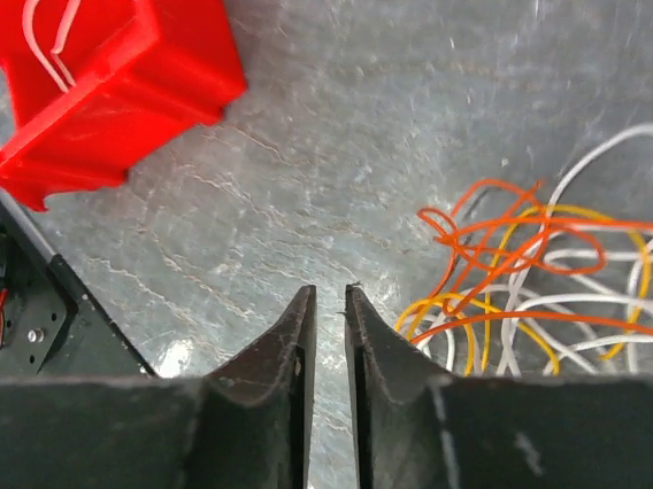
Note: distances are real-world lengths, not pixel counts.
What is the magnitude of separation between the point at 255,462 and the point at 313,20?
9.58 inches

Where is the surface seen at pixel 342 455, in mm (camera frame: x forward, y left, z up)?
(224, -8, -105)

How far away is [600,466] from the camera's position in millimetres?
30

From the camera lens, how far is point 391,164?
0.220 m

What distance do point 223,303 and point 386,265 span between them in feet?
0.339

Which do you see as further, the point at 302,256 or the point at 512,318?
the point at 302,256

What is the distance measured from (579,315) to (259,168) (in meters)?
0.177

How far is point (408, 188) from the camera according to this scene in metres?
0.215

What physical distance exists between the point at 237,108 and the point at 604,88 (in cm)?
18.9

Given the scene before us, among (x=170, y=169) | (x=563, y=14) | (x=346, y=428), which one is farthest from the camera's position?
(x=170, y=169)

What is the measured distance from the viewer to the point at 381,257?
22.0 centimetres

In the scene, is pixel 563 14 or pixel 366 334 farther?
pixel 563 14

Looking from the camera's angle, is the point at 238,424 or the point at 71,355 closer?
the point at 238,424

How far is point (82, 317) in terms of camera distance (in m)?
0.320

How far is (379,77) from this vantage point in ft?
0.740

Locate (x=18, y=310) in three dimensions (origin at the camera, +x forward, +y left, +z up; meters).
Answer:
(0.342, 0.233, -0.050)

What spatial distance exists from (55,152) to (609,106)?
272mm

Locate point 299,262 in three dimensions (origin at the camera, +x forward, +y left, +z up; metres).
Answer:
(0.241, 0.014, -0.010)

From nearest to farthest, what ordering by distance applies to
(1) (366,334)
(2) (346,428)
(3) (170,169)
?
(1) (366,334) → (2) (346,428) → (3) (170,169)

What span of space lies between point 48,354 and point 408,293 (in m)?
0.270

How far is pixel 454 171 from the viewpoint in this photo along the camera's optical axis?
0.675 feet

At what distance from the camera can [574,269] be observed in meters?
0.181

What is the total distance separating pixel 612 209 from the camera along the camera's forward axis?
17.6cm
